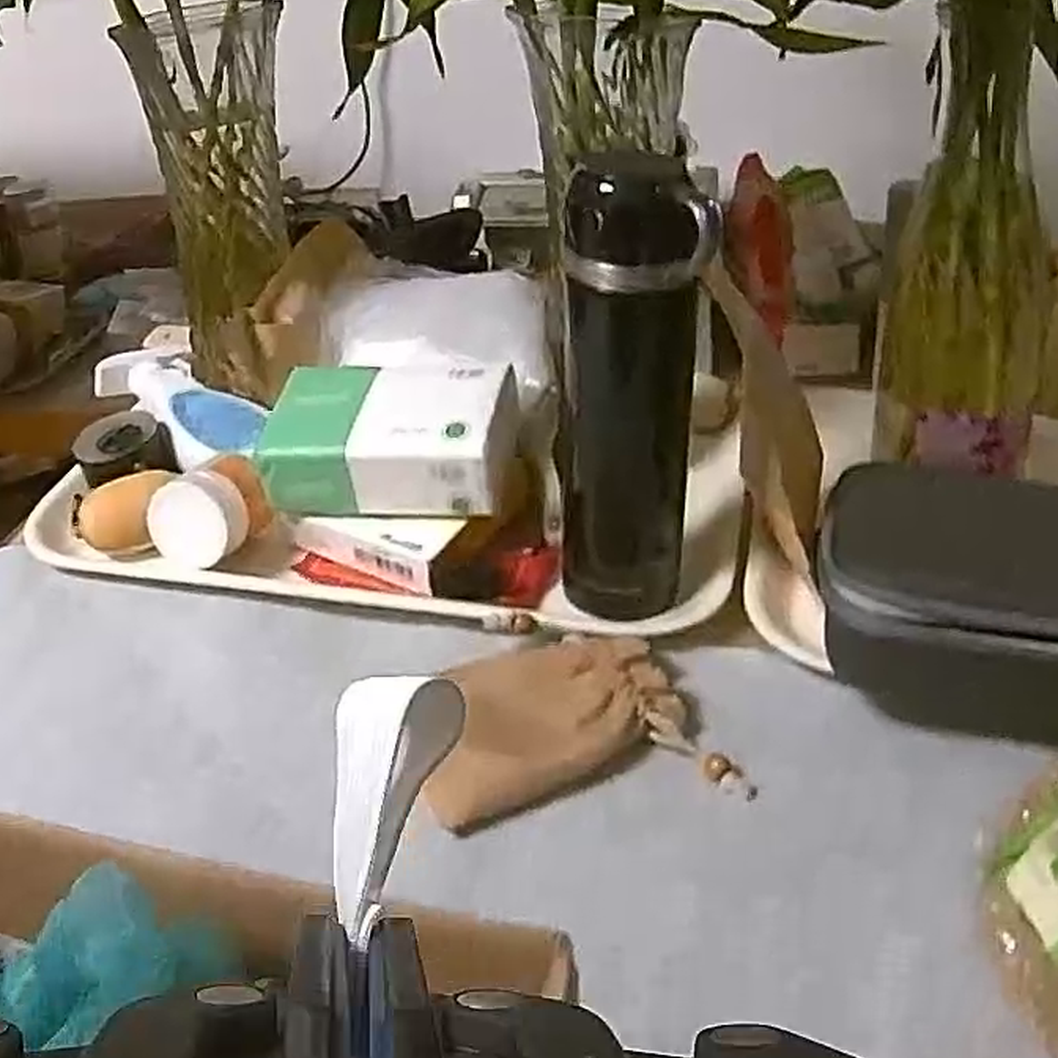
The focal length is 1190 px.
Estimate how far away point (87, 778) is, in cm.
57.3
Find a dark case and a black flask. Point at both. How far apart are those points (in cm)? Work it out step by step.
Dark case: pixel (984, 603), depth: about 47.7 cm
Black flask: pixel (644, 235), depth: about 48.9 cm
Gap across the image: about 22.4 cm
Depth gap = 48.9 - 47.7 = 1.2 cm
Total distance = sqrt(gap across the image^2 + depth gap^2) = sqrt(22.4^2 + 1.2^2) = 22.4 cm
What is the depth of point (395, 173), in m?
1.228
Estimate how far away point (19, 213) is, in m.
1.231
